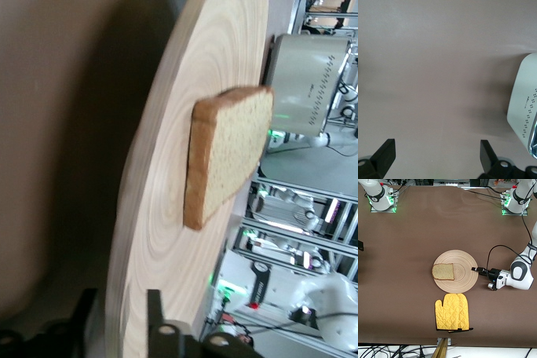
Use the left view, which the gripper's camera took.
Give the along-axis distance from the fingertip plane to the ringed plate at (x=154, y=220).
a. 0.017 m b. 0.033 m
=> b. 0.033 m
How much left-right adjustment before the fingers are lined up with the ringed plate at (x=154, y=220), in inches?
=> Right: 0.7 in
